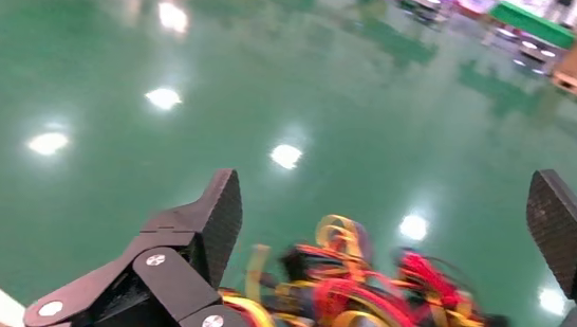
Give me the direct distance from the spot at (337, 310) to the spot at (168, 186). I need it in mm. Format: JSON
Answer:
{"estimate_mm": 1429}
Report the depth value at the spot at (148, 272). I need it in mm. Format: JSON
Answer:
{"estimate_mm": 101}
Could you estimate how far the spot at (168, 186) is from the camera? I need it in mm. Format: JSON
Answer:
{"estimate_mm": 1670}
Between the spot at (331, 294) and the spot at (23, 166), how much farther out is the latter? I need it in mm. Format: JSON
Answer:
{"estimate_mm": 1298}
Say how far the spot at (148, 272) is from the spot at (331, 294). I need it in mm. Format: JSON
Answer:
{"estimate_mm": 228}
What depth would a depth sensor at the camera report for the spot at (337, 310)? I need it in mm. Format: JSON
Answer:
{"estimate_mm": 311}
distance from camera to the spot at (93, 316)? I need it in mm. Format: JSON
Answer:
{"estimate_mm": 95}
